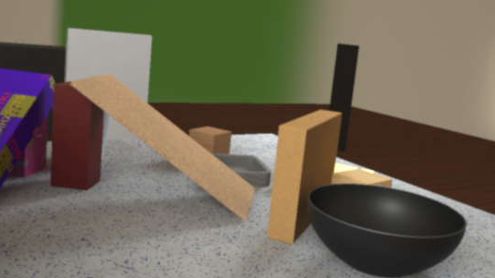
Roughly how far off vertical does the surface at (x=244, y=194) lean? 58°
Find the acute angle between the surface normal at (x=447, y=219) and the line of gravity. 77°
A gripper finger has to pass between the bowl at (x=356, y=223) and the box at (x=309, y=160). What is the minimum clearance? 0.01 m
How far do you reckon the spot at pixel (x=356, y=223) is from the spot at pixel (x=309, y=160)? 0.09 m
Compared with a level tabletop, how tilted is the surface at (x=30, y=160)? 90°
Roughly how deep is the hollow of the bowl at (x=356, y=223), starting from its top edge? 0.06 m
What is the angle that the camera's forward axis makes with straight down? 78°
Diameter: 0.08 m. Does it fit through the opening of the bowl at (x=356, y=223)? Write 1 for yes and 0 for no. 1
